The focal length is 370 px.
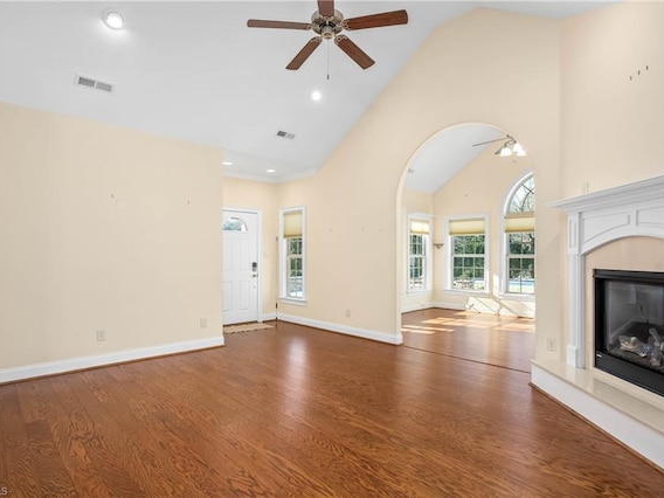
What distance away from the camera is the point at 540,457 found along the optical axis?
235 cm

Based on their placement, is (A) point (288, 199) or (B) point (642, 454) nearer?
(B) point (642, 454)

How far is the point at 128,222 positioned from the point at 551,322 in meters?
4.91

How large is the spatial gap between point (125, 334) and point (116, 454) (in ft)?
7.81

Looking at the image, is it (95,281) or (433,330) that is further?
(433,330)

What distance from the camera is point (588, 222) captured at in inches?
128

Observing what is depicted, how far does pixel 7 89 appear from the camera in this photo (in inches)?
144

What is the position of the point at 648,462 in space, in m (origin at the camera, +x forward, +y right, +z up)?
(2.27, 1.96, -1.32)

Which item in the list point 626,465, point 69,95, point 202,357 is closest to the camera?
point 626,465

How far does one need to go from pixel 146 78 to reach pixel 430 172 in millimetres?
5957

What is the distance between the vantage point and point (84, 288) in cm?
420

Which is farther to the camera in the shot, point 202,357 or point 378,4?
point 202,357

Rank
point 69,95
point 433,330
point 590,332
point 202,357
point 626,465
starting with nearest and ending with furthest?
point 626,465 < point 590,332 < point 69,95 < point 202,357 < point 433,330

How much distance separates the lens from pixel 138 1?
3.26m

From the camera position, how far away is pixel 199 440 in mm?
2580

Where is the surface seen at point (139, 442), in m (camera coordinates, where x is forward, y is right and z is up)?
(2.56, -1.34, -1.35)

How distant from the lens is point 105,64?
372 centimetres

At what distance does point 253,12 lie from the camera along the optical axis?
3.71 meters

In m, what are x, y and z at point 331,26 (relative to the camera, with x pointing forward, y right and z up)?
(3.04, 0.00, 1.84)

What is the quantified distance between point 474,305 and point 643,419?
609 cm

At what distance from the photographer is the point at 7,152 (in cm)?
377

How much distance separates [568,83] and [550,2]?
0.74 meters

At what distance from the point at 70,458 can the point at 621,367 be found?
4082mm
